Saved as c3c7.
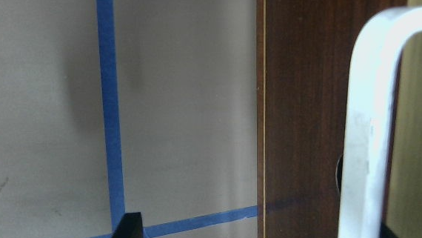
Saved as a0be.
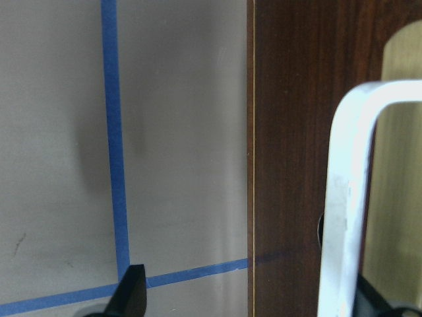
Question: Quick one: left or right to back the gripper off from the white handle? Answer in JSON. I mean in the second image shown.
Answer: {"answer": "left"}

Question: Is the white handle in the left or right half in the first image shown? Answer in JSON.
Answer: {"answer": "right"}

